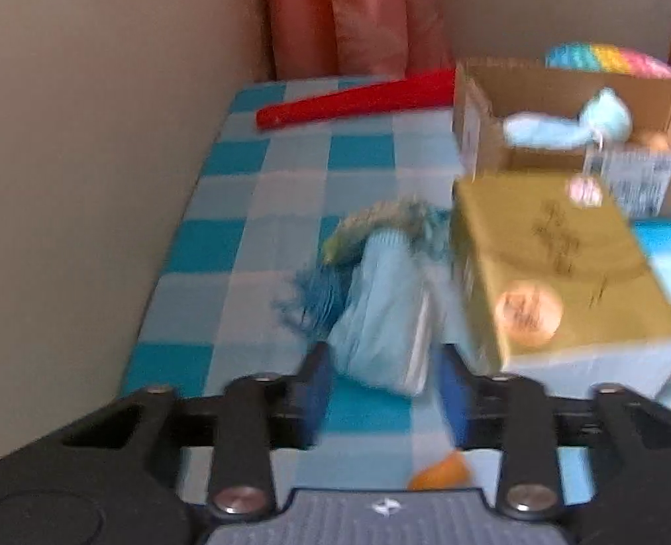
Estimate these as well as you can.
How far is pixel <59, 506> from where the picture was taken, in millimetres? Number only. 58
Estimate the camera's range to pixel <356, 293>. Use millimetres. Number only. 261
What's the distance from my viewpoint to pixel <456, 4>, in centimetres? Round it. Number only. 102
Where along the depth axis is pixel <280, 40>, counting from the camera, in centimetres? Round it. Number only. 61
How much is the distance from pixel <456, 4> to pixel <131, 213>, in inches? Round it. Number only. 40
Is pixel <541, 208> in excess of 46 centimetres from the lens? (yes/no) No
